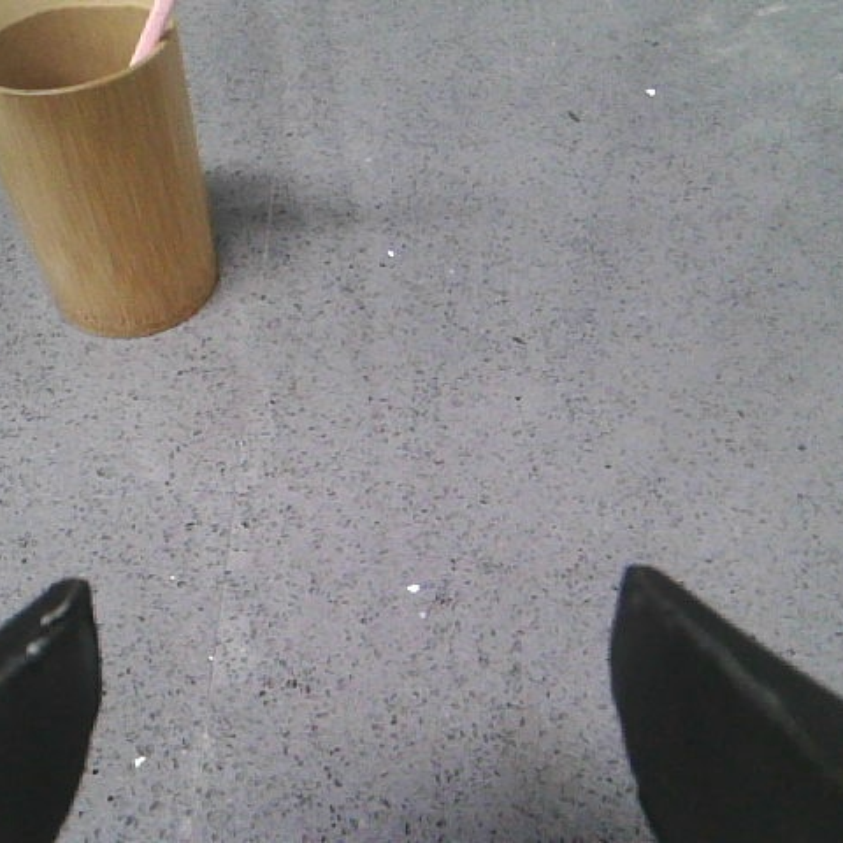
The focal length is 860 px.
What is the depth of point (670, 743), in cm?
9.8
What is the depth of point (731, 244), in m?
0.440
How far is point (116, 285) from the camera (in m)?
0.371
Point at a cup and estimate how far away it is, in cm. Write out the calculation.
Pixel: (88, 136)
Edges: (0, 178), (196, 143)
Size in pixels = sqrt((196 - 0)**2 + (178 - 143)**2) = 199 px
True size ~ 7.5 cm
Distance from the camera = focal length * true size / size in pixels = 860 * 7.5 / 199 = 32.4 cm
